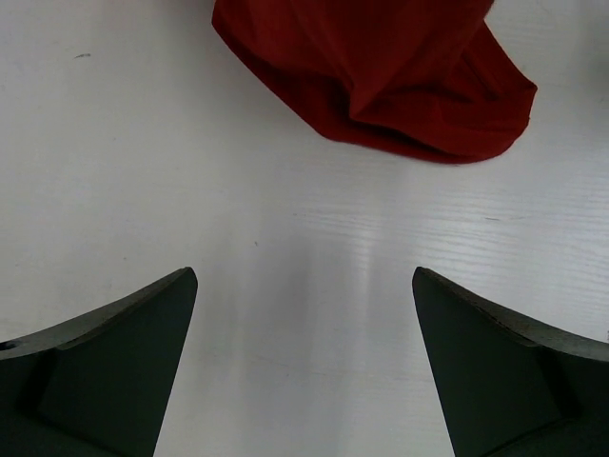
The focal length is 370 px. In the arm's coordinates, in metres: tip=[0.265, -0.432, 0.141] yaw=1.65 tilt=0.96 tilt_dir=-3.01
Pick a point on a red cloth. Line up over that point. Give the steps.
Red cloth: at (411, 78)
Going straight down, the gripper lands at: (317, 269)
Gap right in the image ≈ 0.063 m
Gap up in the image ≈ 0.126 m
Image right, in the arm's axes = (cos(yaw), sin(yaw)) = (cos(1.65), sin(1.65)) = (-0.079, 0.997)
Image up, in the arm's axes = (-sin(yaw), cos(yaw)) = (-0.997, -0.079)
Move = gap right * image right + gap up * image up = 0.063 * (-0.079, 0.997) + 0.126 * (-0.997, -0.079) = (-0.131, 0.053) m
Goal = tip + move = (0.265, -0.432) + (-0.131, 0.053) = (0.134, -0.379) m
Length of the move = sqrt((-0.131)^2 + 0.053^2) = 0.141 m
Lined up to begin with (within 0.02 m)? 0.141 >= 0.02, so no
